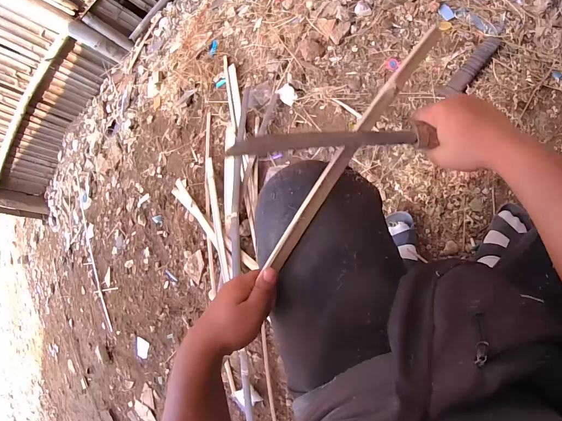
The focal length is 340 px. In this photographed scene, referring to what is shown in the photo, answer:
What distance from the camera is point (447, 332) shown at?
0.798 feet

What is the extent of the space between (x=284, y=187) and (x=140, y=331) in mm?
1001

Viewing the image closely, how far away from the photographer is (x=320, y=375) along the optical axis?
39.4cm

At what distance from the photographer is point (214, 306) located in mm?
373

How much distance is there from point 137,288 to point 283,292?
931 mm

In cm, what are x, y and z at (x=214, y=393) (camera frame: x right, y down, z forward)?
(-9.0, 21.1, 35.1)

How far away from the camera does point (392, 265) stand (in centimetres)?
43.8

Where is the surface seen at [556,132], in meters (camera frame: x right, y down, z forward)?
(0.641, -0.206, 0.584)

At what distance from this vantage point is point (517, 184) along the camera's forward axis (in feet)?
0.879

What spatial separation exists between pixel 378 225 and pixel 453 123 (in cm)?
17.4

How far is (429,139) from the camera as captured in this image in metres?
0.346

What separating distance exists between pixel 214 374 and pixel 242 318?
0.078 metres

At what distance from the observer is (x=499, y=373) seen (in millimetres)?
184

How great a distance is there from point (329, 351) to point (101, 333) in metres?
1.251

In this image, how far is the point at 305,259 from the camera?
1.312 feet

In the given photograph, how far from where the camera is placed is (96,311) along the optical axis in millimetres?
1268

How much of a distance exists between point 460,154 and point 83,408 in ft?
6.267

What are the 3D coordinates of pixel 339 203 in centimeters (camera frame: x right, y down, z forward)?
(6.9, -0.8, 39.5)
